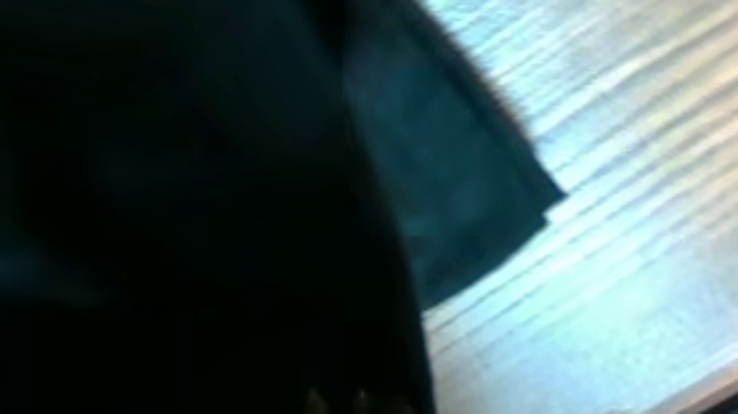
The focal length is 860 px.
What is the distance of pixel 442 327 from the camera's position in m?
0.24

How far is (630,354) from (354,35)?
0.18m

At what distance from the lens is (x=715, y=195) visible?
0.23m

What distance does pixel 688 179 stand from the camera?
0.743ft

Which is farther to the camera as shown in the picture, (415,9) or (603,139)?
(603,139)

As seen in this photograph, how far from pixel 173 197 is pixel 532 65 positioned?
0.08 metres

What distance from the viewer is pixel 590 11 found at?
0.17 meters

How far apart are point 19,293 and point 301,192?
56 mm

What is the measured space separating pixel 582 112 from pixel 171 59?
9.7cm

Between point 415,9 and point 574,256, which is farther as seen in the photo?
point 574,256

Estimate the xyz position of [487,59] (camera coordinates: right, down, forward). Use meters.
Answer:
(0.024, -0.030, 0.172)

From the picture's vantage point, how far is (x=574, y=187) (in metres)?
0.21

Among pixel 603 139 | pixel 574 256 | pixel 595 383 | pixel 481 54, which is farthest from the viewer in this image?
pixel 595 383

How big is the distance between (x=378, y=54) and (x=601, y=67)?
0.185ft

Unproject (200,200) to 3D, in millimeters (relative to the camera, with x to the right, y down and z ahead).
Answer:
(-30, -1, 156)

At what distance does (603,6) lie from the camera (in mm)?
172

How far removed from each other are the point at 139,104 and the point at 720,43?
128 millimetres

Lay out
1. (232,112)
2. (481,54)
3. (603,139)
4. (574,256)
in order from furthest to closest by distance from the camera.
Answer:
(574,256), (603,139), (481,54), (232,112)

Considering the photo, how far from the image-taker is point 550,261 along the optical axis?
23.5 cm

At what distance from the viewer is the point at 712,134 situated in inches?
8.45

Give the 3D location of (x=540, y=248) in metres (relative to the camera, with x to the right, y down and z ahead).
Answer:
(0.044, 0.010, 0.227)

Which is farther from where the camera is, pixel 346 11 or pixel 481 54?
pixel 481 54

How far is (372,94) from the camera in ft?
0.52
